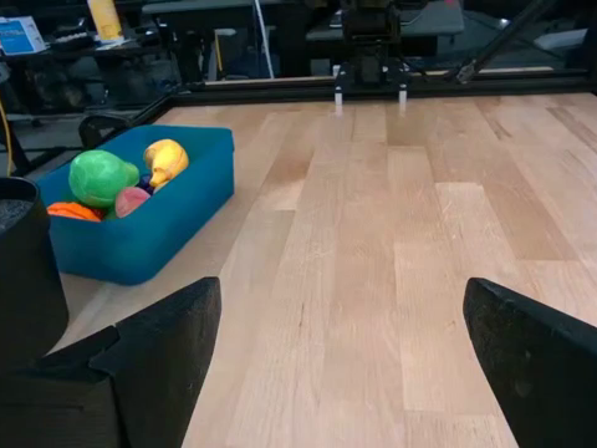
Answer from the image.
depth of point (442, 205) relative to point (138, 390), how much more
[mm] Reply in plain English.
Depth difference is 320 mm.
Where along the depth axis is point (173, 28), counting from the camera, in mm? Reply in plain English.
About 1077 mm from the camera.
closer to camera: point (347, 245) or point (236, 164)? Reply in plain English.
The nearer one is point (347, 245).
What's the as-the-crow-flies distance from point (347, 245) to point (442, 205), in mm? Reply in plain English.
Estimated: 111 mm.
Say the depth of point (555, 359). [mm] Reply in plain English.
The depth is 71 mm.
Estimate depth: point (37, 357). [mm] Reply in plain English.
It's 283 mm away.
